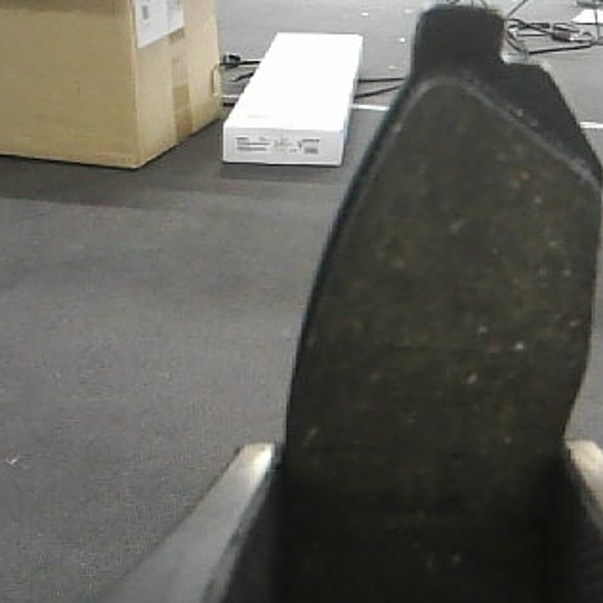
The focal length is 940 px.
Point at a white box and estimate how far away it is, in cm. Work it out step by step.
Pixel: (291, 115)
Edges: (242, 97), (352, 100)
Size in the image = √((352 - 242)² + (100 - 97)²) = 110 px
True size ≈ 14.2 cm
Depth = focal length × true size / size in the image = 940 × 14.2 / 110 = 121.3 cm
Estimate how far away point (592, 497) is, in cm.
10.8
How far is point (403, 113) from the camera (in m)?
0.109
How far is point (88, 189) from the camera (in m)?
1.017
